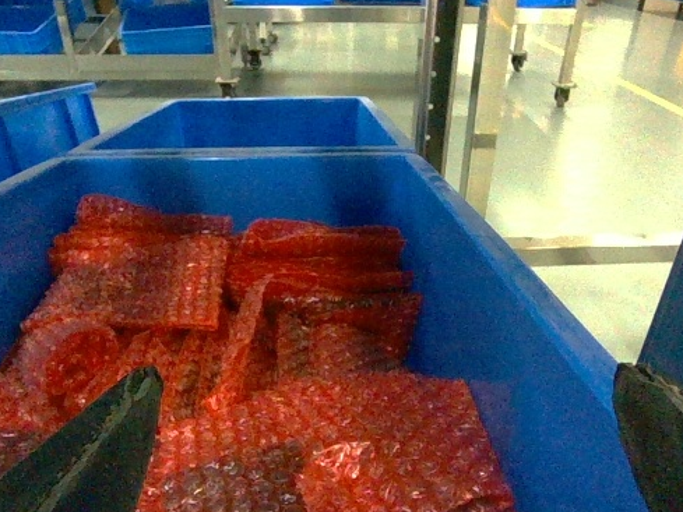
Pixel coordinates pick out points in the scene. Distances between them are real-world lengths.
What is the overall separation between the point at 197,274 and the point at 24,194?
0.154m

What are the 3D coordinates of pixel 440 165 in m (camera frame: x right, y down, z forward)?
(0.151, -0.138, 0.862)

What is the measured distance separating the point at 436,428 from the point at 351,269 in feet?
0.698

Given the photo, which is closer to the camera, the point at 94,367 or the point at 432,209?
the point at 94,367

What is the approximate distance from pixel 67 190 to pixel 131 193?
0.183 feet

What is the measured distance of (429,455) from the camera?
25.0 centimetres

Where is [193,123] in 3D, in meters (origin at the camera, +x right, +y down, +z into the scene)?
(-0.258, -0.230, 0.976)

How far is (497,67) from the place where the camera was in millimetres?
782

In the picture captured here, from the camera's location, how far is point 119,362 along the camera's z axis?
1.093 ft

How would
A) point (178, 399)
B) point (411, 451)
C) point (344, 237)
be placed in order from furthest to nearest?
point (344, 237)
point (178, 399)
point (411, 451)

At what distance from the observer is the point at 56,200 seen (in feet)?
1.609

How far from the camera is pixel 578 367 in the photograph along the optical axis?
20.0 centimetres

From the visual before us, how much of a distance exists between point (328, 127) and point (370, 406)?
0.784 metres

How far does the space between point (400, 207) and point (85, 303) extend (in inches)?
10.69

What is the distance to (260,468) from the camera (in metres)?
0.250

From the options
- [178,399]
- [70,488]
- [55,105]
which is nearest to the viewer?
[70,488]

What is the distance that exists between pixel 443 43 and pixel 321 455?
673mm

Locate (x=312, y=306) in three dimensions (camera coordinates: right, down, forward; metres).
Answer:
(-0.023, 0.040, 0.438)

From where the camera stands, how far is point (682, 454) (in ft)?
0.276

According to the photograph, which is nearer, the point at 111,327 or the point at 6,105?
the point at 111,327

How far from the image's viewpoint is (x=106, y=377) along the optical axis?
32.0cm

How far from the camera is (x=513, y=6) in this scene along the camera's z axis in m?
0.749

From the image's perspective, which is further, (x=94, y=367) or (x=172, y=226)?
(x=172, y=226)
